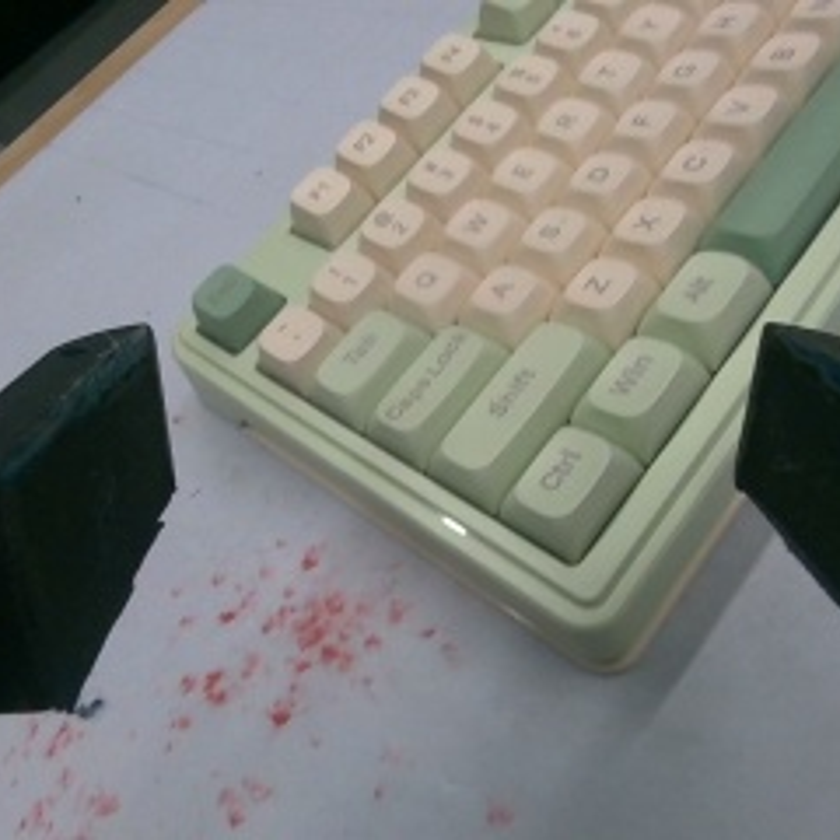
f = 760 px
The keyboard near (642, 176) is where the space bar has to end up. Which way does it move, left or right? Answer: left
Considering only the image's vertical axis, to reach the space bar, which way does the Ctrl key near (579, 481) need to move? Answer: up
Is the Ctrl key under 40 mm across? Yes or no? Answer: Yes.
